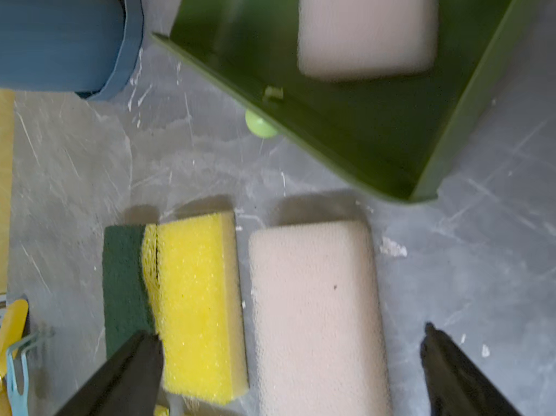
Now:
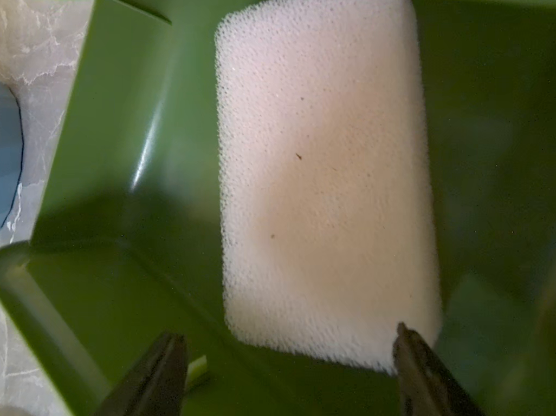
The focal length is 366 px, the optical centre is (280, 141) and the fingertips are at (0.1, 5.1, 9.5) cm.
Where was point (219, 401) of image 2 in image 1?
[287, 115]
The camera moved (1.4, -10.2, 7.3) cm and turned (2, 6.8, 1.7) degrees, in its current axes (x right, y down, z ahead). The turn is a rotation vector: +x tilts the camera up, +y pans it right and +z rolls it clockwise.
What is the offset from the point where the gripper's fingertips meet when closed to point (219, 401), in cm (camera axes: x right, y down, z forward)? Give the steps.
Match in image 1: (287, 115)
Lens distortion: small
Corrected for the turn = (287, 115) rotated by (-2, -6.8, -1.7) degrees = (243, 128)
Shift in y = 128 - 401 = -273 px
Pixels from centre = 128 - 141 = -13 px
Depth = (focal length · move down - pixels from centre · move ahead) / shift = (366 · (-10.2) - (-13) · 7.3) / (-273) = (-3733.2 - (-94.9)) / (-273) = -3638.3 / (-273) = 13.3 cm
Right of the camera ≈ -2.2 cm
Down from the camera ≈ 8.9 cm
Offset = (right, down, depth) - fingertips = (-2.2, 8.9, 13.3) - (0.1, 5.1, 9.5) = (-2.3, 3.8, 3.8) cm
Between the fingers? no
